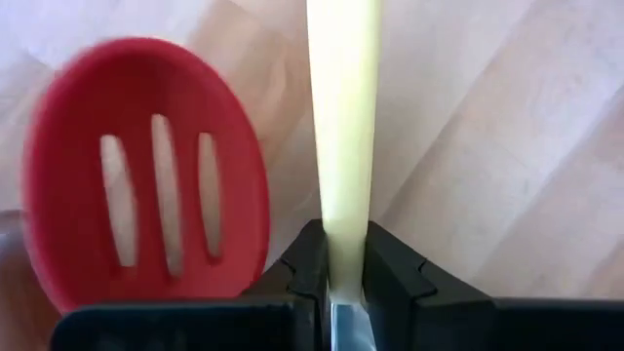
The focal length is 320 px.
Along the viewing direction, how far away is the point at (527, 192) in centimeters? Answer: That's 12.0 cm.
Is the point at (442, 218) more remote from the camera than the pale cream handle at (342, 127)? Yes or no? Answer: yes
Please tell me whether the point at (420, 48) or the point at (377, 317) is farther from the camera. Answer: The point at (420, 48) is the more distant one.
Give me the depth of the point at (575, 26). Answer in centimeters. Answer: It's about 10.8 cm away.
What's the depth of the point at (274, 103) in this frame in centimeters? Answer: Roughly 10.6 cm.
distance camera the point at (18, 40)
Answer in centimeters. Answer: The point at (18, 40) sits about 9.6 cm away.
Checking: how far is the point at (420, 48) from the pale cream handle at (342, 127) in centimeters? Answer: Straight line: 4.9 cm.
